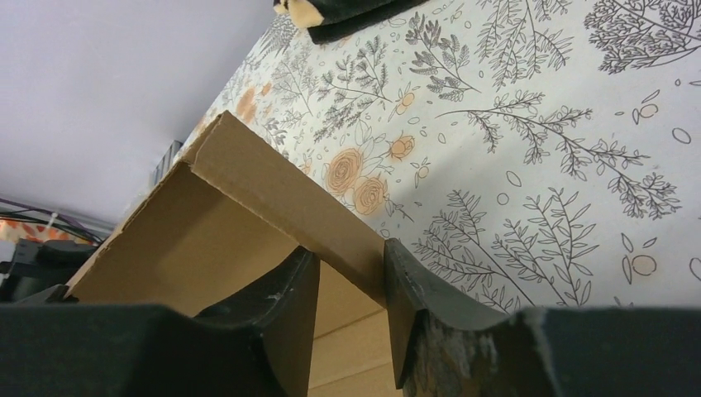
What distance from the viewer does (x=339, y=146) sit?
0.29 metres

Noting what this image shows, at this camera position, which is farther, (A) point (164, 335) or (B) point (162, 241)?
(B) point (162, 241)

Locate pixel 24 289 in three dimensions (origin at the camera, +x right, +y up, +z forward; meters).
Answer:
(-0.362, -0.096, 0.388)

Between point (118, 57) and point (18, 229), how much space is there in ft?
1.32

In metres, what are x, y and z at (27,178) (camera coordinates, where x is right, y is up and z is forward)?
(-0.614, 0.046, 0.665)

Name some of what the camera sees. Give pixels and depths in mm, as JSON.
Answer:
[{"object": "table", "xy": [537, 124], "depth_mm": 177}]

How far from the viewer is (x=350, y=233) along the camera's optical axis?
138mm

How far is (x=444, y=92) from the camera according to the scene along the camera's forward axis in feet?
0.75

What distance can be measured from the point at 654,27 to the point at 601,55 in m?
0.02

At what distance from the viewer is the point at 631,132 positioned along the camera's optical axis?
0.15 m

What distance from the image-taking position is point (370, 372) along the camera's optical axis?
0.20 meters

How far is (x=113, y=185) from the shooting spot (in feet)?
2.37

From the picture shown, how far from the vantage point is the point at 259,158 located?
12.0 cm

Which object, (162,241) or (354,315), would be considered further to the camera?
(354,315)

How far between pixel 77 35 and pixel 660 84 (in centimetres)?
68.4

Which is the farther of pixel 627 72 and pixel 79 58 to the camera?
pixel 79 58

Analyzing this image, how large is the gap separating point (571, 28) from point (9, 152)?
84.3 centimetres

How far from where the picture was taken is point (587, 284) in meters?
0.14
